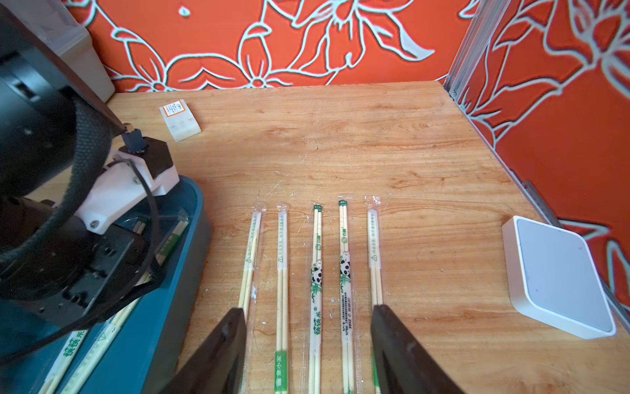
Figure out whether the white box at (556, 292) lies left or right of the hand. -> right
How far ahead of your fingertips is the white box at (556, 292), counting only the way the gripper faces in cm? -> approx. 9.3 centimeters
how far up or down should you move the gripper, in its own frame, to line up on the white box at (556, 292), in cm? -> 9.1 centimeters down
